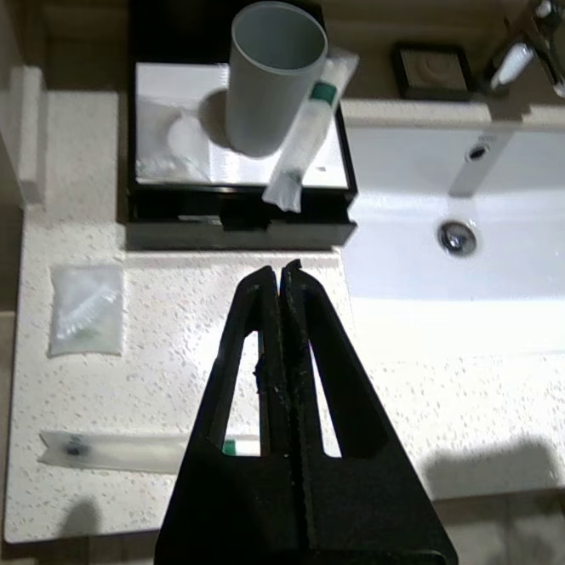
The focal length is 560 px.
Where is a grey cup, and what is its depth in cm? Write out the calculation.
Position in the image: (278, 37)
Opposite edges: (229, 76), (314, 82)
Apparent size = sqrt((314 - 229)^2 + (82 - 76)^2) = 85 px
True size ≈ 6.8 cm
Distance = focal length * true size / apparent size = 560 * 6.8 / 85 = 44.8 cm
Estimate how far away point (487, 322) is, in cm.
71.9
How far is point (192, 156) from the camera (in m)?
0.50
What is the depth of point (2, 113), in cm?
44.3
